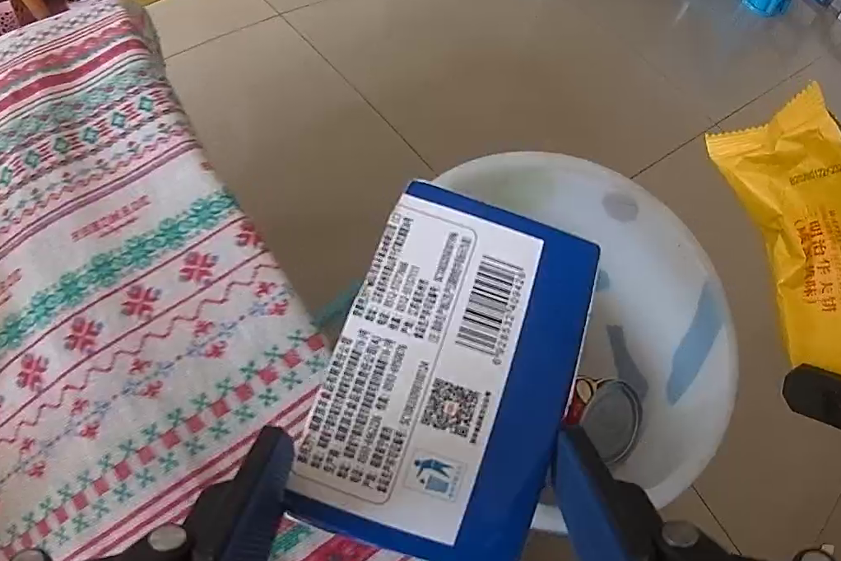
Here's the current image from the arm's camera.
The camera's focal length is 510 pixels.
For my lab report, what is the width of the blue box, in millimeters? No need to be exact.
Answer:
55
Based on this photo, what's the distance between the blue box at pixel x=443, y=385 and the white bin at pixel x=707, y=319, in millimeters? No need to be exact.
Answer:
194
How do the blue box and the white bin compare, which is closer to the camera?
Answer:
blue box
